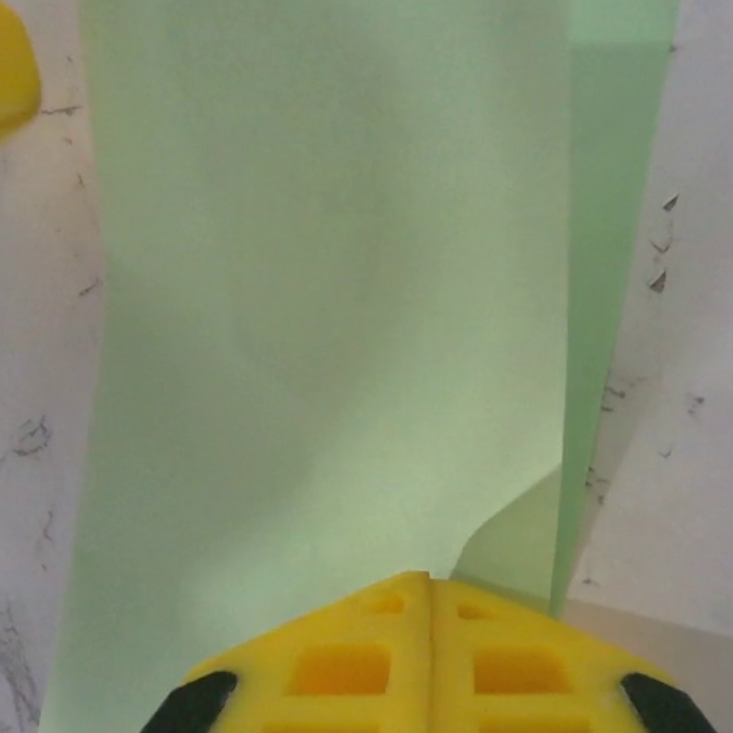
[INFO] the paper at 334,165 horizontal side vs hand: Left
[INFO] the paper at 334,165 ahead of fingertips along the tool axis: 18 millimeters
[INFO] Up/down (gripper camera) from the gripper's centerline to the paper at 334,165: Up
